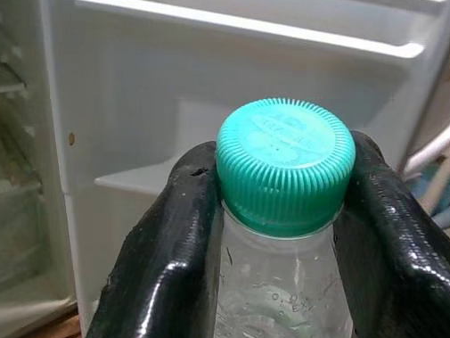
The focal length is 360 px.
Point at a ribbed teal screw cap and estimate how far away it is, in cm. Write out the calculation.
Position in the image: (286, 151)
Opposite edges: (217, 163), (350, 172)
Span in pixels = √((350 - 217)² + (172 - 163)²) = 133 px
Physical span ≈ 2.8 cm
Depth = focal length × physical span / span in pixels = 360 × 2.8 / 133 = 7.6 cm
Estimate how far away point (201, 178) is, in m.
0.074
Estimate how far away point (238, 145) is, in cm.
7.7
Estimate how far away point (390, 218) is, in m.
0.063
